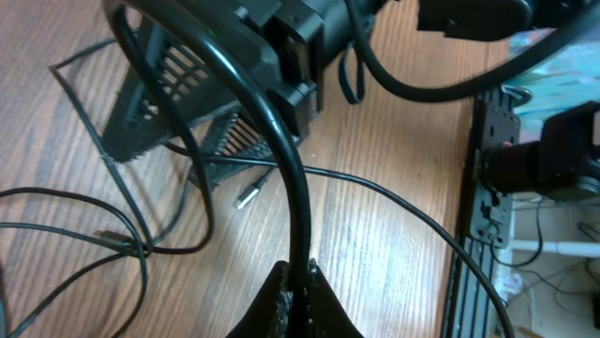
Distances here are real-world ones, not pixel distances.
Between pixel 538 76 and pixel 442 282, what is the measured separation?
36.81 inches

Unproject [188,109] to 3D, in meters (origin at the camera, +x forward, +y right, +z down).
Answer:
(0.124, -0.046, -0.024)

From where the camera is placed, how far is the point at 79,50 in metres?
0.291

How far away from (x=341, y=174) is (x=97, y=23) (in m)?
0.302

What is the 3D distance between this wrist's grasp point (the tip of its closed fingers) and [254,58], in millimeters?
78

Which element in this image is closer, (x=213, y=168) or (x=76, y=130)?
(x=213, y=168)

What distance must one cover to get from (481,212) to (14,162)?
0.511 m

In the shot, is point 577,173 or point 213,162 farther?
point 577,173

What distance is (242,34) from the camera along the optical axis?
0.113 m

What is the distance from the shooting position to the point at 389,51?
424mm

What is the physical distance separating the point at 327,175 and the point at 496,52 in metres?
0.385

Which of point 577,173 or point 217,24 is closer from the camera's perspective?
point 217,24

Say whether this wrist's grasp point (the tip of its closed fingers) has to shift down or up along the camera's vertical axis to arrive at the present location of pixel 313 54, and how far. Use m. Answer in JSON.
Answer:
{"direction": "up", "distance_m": 0.087}

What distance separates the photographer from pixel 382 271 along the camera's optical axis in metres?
0.369

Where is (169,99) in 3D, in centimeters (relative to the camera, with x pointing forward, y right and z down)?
(12.4, -5.4, -2.9)

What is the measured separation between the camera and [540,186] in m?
0.333

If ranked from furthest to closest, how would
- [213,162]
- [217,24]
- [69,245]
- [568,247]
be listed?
1. [568,247]
2. [69,245]
3. [213,162]
4. [217,24]

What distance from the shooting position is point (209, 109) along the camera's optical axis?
0.407ft

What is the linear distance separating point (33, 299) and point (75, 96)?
0.181 metres

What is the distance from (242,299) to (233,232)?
69 millimetres

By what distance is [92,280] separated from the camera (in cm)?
26.8

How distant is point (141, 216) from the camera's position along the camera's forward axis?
0.288 m

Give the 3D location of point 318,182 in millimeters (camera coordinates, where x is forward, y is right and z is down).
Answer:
(357, 20, 15)

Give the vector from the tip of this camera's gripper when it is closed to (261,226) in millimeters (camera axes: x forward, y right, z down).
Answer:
(232, -42, 28)

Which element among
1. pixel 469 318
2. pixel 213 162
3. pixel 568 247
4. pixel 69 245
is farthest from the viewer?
pixel 568 247

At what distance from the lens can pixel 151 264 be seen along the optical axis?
28.6cm

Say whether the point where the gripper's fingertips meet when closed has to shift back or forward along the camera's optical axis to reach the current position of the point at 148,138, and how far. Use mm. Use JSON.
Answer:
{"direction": "forward", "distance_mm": 32}
